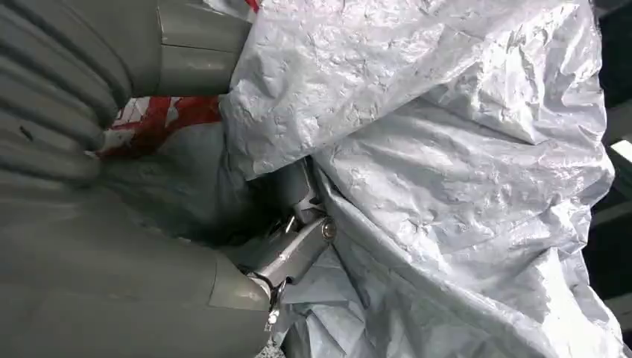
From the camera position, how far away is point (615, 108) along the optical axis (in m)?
0.32

